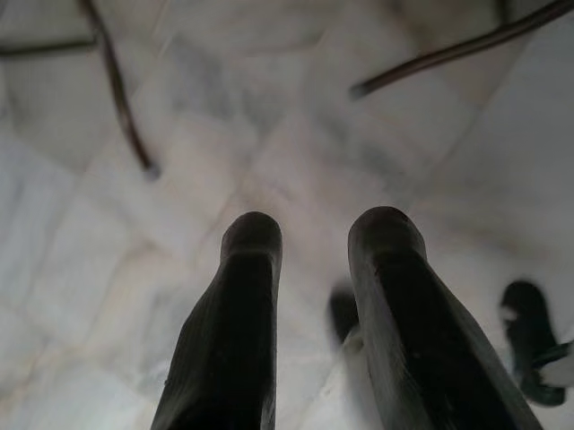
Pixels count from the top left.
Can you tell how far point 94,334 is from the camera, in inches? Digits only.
25.5
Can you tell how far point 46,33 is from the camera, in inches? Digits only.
31.4
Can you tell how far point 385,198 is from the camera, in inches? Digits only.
24.2
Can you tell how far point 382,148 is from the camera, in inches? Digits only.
24.5
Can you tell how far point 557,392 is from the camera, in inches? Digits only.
22.2
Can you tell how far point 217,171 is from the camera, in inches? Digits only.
25.4
